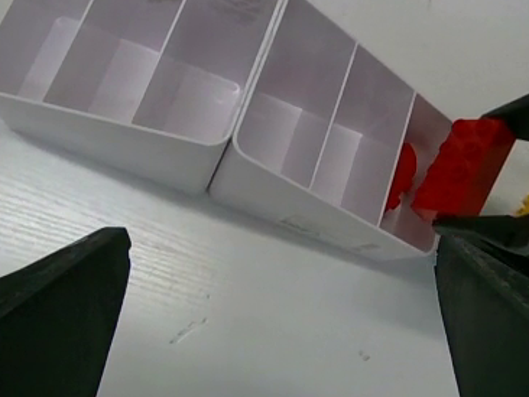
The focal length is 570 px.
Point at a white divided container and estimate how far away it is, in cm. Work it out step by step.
Location: (123, 65)
Opposite edges: (9, 9), (245, 95)
Apparent span = sqrt((245 - 9)^2 + (95 - 9)^2) = 251 px
Real span ≈ 16.0 cm
Distance from the camera = focal length * real span / apparent span = 570 * 16.0 / 251 = 36.3 cm
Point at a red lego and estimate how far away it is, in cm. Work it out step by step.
Location: (464, 171)
Opposite edges: (441, 214), (489, 119)
Apparent span = sqrt((489 - 441)^2 + (214 - 119)^2) = 106 px
Real span ≈ 6.0 cm
Distance from the camera = focal length * real span / apparent span = 570 * 6.0 / 106 = 32.3 cm
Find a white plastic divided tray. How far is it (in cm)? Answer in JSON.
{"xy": [184, 80], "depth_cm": 40.7}
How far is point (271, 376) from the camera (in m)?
0.383
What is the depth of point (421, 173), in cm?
38.7
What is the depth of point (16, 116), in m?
0.334
